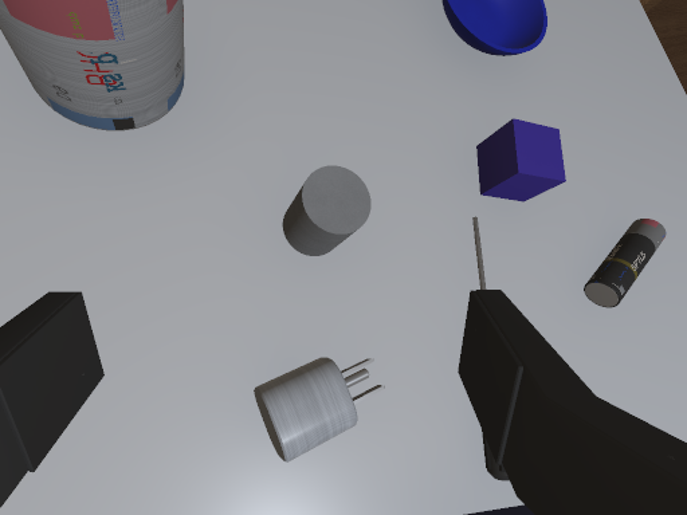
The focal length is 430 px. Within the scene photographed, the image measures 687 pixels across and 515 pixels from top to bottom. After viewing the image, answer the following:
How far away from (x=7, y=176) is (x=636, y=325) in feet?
1.180

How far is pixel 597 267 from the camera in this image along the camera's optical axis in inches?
11.09

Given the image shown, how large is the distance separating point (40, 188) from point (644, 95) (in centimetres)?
41.8

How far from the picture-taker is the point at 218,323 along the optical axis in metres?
0.194

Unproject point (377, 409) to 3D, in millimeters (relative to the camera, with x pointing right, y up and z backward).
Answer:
(17, -75, -210)

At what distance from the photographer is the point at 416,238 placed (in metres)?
0.240

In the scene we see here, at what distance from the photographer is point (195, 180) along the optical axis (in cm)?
20.6

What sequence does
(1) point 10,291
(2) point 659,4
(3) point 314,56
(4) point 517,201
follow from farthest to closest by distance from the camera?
1. (2) point 659,4
2. (4) point 517,201
3. (3) point 314,56
4. (1) point 10,291

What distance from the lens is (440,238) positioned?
245 millimetres

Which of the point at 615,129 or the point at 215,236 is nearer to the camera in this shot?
the point at 215,236

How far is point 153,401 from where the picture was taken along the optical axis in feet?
0.585

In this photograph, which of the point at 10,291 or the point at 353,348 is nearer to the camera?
the point at 10,291

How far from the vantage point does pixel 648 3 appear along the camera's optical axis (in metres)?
1.224

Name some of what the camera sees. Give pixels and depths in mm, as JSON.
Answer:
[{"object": "battery", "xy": [624, 263], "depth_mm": 263}, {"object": "plug", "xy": [310, 405], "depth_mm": 169}, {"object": "bowl", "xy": [498, 24], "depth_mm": 298}, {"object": "cylinder", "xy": [326, 211], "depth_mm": 180}, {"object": "cube", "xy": [519, 161], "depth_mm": 234}]

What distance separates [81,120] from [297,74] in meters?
0.112

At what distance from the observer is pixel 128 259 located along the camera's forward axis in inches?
7.39

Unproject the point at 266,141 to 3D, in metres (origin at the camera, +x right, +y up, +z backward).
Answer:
(-0.040, 0.061, -0.223)

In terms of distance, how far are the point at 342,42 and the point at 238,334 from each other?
0.181m
